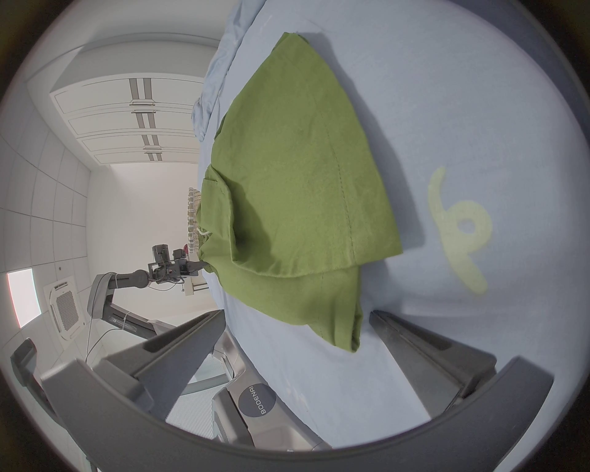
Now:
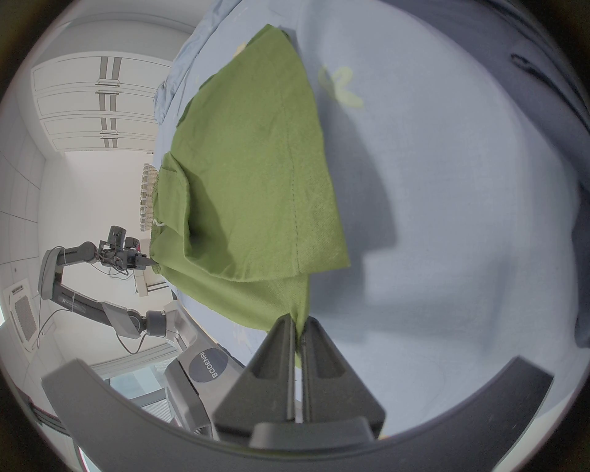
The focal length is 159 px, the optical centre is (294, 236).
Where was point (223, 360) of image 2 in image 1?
[271, 397]
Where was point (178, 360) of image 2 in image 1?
[228, 391]
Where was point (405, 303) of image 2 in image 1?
moved
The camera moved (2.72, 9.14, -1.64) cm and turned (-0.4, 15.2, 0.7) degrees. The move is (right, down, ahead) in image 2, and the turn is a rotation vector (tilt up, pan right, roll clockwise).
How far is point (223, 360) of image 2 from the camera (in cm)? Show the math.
In image 1: (271, 397)
Lens distortion: too large to triangulate
Depth ~ 22.0 cm
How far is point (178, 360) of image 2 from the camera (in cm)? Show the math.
In image 1: (228, 391)
Lens distortion: too large to triangulate
Depth ~ 21.1 cm
